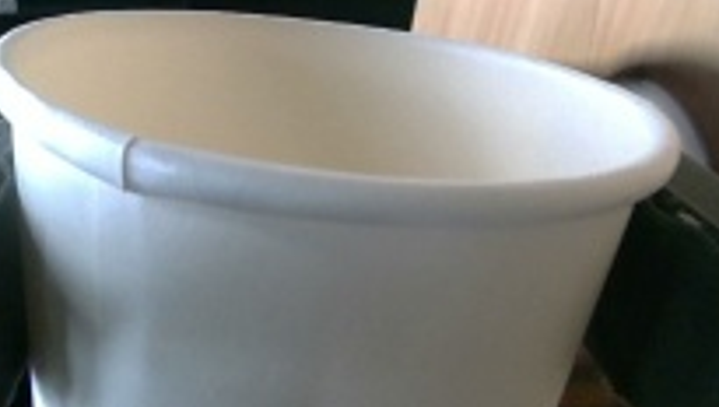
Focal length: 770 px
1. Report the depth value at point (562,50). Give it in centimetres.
33.2 centimeters
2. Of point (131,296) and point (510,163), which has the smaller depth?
point (131,296)
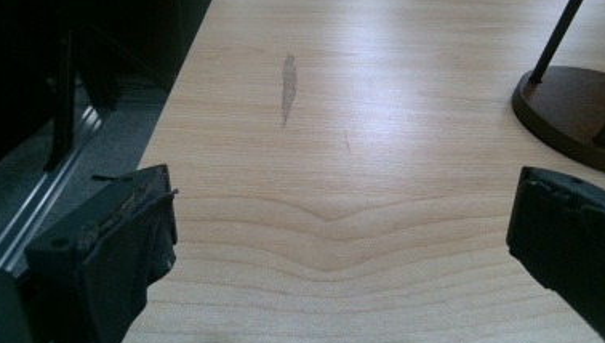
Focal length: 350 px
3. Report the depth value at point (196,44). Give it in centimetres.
27.0 centimeters
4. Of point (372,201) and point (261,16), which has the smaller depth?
point (372,201)
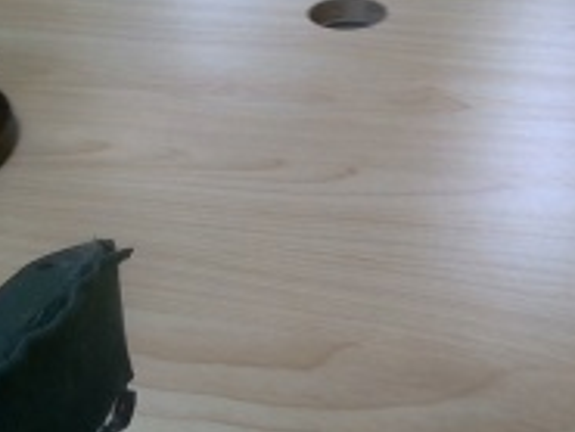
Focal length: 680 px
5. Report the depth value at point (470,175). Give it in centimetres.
28.9 centimeters
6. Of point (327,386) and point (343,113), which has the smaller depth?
point (327,386)
